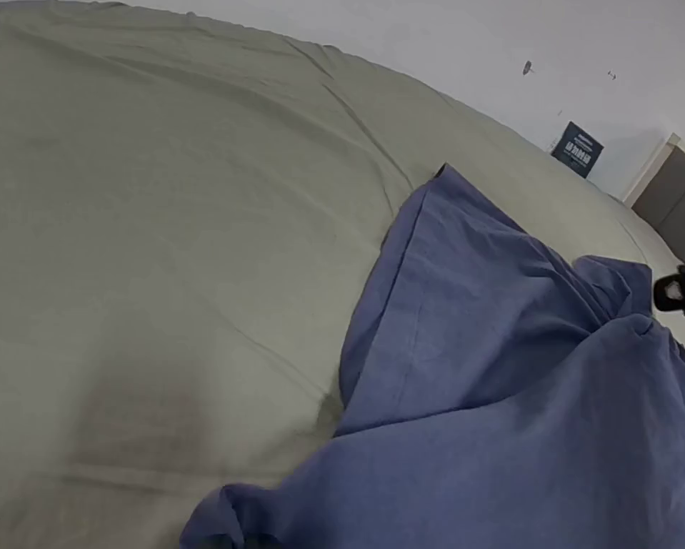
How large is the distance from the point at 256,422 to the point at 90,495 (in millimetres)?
67

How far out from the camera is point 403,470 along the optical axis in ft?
0.490

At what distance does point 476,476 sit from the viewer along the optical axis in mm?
164

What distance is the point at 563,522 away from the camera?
0.552 ft

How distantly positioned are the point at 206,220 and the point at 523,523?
0.226m

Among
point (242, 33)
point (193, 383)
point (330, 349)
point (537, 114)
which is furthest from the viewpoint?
point (537, 114)

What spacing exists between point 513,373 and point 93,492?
8.83 inches

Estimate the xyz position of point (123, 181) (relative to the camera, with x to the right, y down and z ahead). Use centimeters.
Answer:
(-12.5, -6.0, 21.5)

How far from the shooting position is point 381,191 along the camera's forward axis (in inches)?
12.79

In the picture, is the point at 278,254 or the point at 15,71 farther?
the point at 15,71

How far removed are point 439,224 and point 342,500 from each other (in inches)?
9.12

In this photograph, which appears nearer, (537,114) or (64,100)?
(64,100)

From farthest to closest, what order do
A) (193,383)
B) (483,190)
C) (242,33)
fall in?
(242,33) → (483,190) → (193,383)

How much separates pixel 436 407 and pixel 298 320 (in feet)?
0.255

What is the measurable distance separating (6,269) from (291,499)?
0.160 meters

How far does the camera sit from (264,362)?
0.164 meters

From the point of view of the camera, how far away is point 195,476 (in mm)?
117

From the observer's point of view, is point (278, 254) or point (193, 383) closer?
point (193, 383)

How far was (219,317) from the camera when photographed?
0.562 feet

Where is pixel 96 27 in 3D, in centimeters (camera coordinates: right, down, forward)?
(-33.5, -40.5, 48.1)

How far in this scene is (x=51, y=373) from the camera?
119 mm

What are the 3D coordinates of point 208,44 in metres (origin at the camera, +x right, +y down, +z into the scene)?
(-0.169, -0.347, 0.525)

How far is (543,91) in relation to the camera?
1071mm
